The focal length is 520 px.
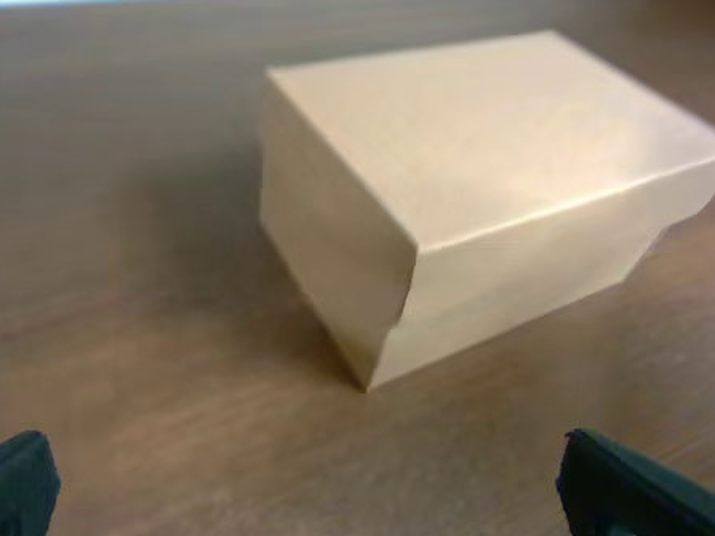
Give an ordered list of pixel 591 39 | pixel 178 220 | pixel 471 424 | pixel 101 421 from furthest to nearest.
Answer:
pixel 591 39 > pixel 178 220 > pixel 471 424 > pixel 101 421

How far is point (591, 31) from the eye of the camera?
641 mm

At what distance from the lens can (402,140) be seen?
0.740 ft

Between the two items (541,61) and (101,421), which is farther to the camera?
(541,61)

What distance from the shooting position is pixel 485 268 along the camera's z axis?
0.700 ft

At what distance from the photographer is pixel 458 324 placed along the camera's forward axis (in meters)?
0.245

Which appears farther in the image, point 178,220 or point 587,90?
point 178,220

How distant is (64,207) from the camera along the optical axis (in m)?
0.305

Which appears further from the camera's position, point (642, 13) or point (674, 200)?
point (642, 13)

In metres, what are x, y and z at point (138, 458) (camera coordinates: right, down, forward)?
(-0.094, 0.081, 0.214)

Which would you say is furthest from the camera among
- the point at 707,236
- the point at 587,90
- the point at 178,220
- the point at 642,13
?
the point at 642,13

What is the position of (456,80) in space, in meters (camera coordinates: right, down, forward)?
(0.050, -0.096, 0.273)

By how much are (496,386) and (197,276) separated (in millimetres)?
171

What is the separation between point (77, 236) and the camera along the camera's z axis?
11.49 inches

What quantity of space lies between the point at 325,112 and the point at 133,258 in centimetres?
14.2

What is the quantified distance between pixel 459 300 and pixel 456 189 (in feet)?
0.153

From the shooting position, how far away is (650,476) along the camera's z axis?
0.252 feet

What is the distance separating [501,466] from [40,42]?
0.489 metres

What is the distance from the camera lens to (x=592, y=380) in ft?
0.937

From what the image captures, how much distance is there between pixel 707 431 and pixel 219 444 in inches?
9.59

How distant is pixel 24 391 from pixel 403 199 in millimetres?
190

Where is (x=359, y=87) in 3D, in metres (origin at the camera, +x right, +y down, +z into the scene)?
(0.000, -0.088, 0.253)

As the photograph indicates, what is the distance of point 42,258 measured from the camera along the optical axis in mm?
277
